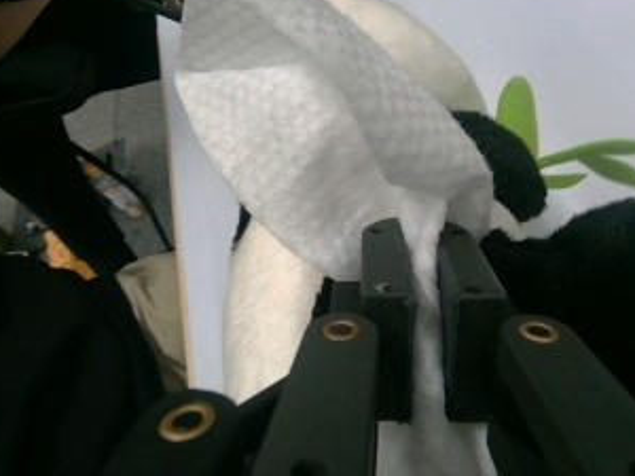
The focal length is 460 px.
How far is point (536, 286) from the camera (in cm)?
10.4
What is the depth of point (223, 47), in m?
0.103
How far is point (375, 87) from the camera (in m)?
0.101
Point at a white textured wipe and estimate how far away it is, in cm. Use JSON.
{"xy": [339, 149], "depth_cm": 10.5}
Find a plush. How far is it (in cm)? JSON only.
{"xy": [625, 276], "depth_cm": 8.8}
